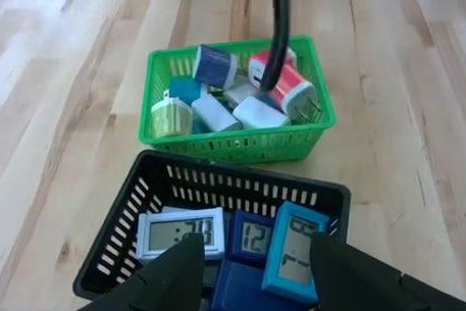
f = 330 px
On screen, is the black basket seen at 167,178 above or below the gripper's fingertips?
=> above
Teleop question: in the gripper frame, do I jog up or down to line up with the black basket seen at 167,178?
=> down
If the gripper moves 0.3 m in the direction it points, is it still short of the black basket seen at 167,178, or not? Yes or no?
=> no
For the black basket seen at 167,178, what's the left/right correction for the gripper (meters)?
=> left: 0.059 m
